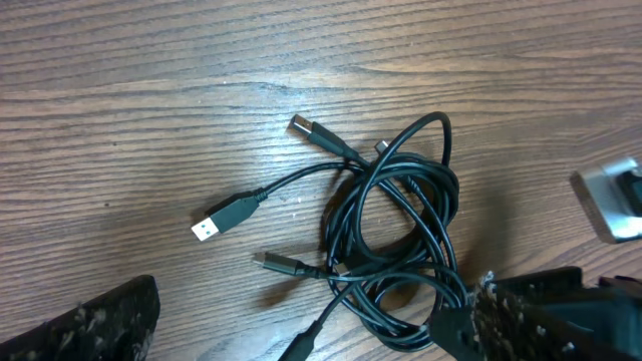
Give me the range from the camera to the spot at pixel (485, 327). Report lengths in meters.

0.09

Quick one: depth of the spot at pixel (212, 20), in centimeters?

20

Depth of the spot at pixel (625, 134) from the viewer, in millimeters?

296

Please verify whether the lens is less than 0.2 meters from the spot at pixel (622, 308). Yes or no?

Yes

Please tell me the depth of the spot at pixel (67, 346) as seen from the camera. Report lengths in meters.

0.06

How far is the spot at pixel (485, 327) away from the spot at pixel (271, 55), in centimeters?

19

